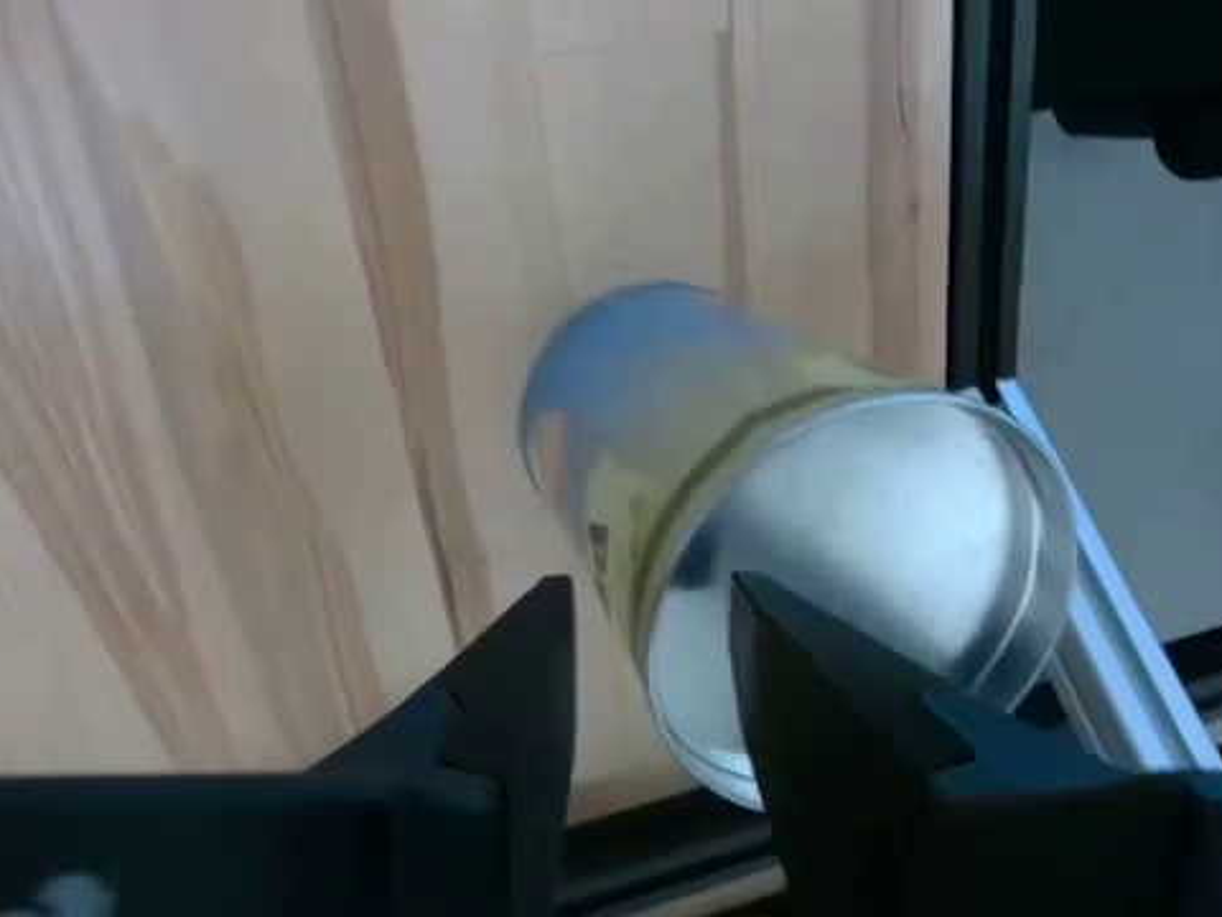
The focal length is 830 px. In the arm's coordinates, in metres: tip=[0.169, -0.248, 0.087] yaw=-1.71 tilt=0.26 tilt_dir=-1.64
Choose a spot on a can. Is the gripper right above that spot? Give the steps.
Can: pixel (729, 454)
Where the gripper would land: (638, 593)
Offset right in the picture ≈ 0.012 m
Offset up in the picture ≈ 0.019 m
Picture right, in the arm's axes = (cos(yaw), sin(yaw)) = (cos(-1.71), sin(-1.71)) = (-0.139, -0.990)
Picture up, in the arm's axes = (-sin(yaw), cos(yaw)) = (0.990, -0.139)
Move = offset right * picture right + offset up * picture up = 0.012 * (-0.139, -0.990) + 0.019 * (0.990, -0.139) = (0.017, -0.015) m
New position = tip + move = (0.169, -0.248) + (0.017, -0.015) = (0.186, -0.263) m
Length of the move = sqrt(0.017^2 + (-0.015)^2) = 0.023 m
Lined up (within 0.02 m)? 0.023 >= 0.02, so no
